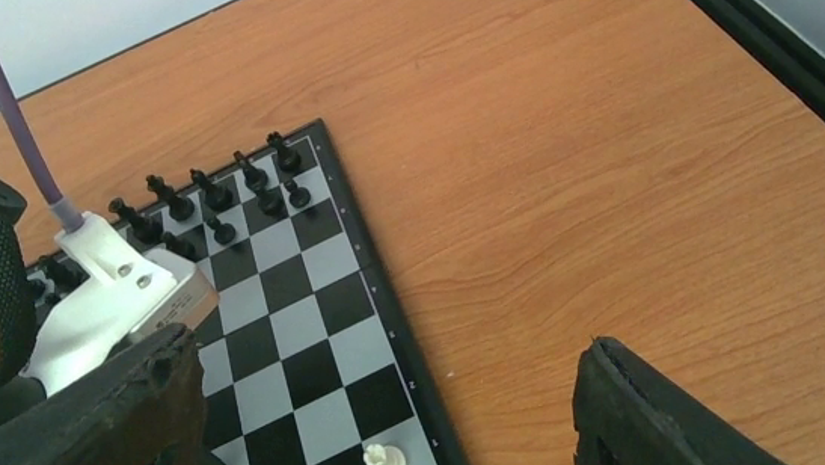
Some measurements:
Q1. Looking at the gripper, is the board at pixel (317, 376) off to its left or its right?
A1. Left

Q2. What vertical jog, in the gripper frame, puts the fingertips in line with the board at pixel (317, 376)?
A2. Down by 7.7 in

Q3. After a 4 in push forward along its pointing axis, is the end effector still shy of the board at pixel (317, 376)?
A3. Yes

